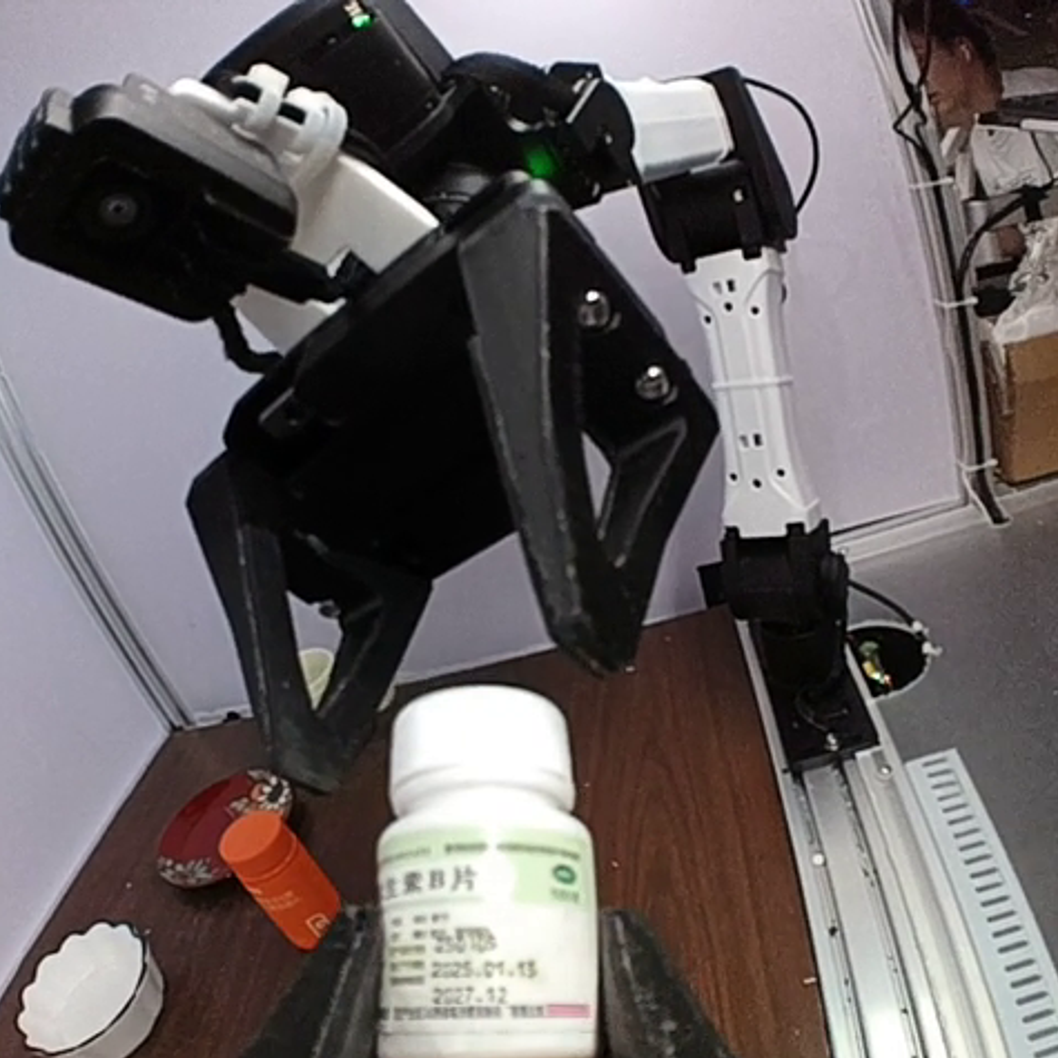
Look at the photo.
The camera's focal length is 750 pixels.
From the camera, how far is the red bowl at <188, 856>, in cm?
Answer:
64.2 cm
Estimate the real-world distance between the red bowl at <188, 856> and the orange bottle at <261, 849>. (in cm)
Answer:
23.8 cm
